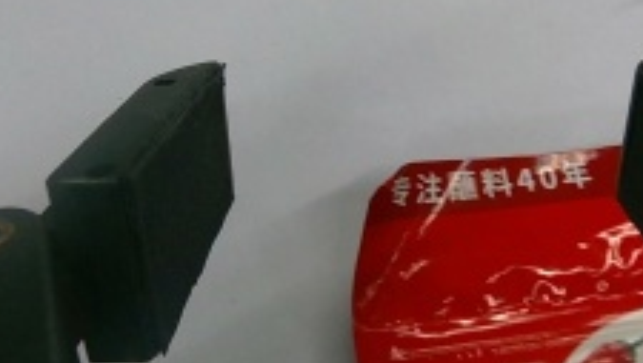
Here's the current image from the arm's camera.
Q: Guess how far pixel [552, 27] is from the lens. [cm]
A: Somewhere near 18.5 centimetres.
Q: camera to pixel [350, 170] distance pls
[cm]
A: Depth: 16.7 centimetres.
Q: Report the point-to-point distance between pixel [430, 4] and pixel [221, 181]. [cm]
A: Estimated: 11.0 centimetres.
